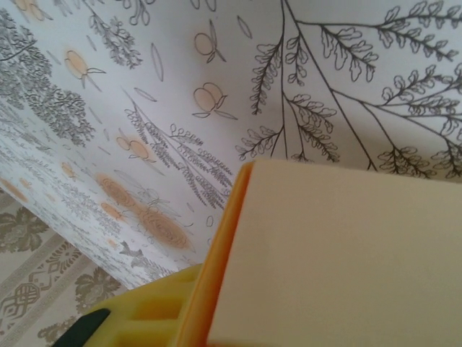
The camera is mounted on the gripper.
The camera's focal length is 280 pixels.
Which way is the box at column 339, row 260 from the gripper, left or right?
Right.
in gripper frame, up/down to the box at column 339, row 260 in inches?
Up 1.2 inches.
